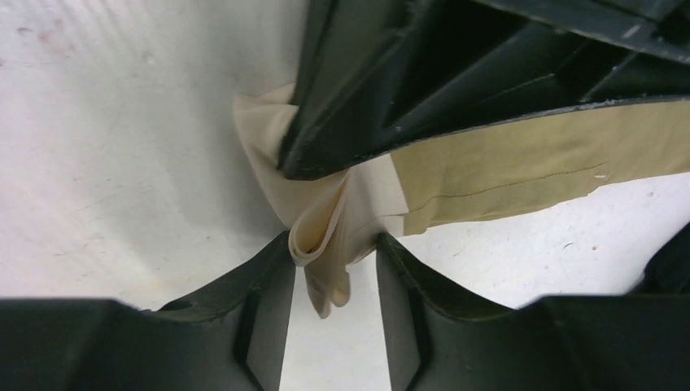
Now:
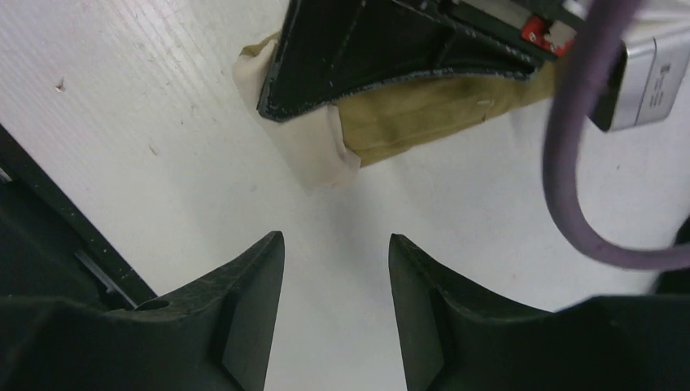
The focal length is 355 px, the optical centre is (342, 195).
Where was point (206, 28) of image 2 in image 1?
[143, 219]
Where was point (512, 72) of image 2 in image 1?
moved
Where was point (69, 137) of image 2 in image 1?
out of view
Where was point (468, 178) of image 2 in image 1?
hidden
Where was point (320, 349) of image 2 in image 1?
out of view
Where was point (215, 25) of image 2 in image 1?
[156, 214]
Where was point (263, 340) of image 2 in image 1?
on the gripper
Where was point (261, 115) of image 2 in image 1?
moved
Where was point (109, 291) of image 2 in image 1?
out of view
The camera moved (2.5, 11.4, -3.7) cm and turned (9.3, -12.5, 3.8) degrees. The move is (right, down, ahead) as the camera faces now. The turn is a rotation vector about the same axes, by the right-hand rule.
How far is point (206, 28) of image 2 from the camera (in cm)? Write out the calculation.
Match in image 1: (143, 219)
Lens distortion: small
Without the rotation = (143, 219) rotated by (-9.3, 12.5, -3.8) degrees = (235, 283)
Parallax in y = 283 - 28 = 255 px
Pixels from centre = 283 - 195 = 88 px
Depth = (focal length · move down - pixels from centre · move ahead) / parallax = (355 · 11.4 - 88 · (-3.7)) / 255 = (4047 - (-325.6)) / 255 = 4372.6 / 255 = 17.1 cm
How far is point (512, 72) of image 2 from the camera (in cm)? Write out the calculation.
Match in image 1: it moved, so can't triangulate
Depth ≈ 14.2 cm
